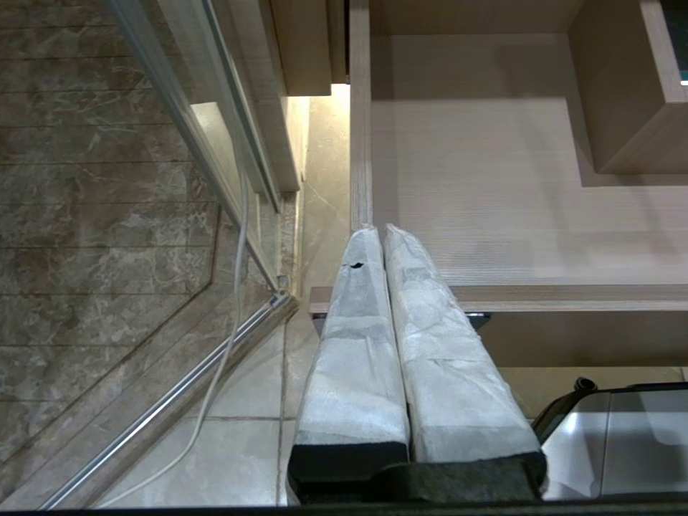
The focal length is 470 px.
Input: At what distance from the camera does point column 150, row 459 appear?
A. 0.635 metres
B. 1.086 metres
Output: A
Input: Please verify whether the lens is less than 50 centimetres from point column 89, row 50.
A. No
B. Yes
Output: A
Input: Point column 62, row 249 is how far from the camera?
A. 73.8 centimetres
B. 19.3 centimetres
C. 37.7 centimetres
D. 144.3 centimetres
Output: A
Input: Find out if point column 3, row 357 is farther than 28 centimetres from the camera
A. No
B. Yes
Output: B
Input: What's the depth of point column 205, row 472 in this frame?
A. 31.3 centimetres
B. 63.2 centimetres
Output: B
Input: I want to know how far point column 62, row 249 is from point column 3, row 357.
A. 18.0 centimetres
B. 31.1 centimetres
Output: A
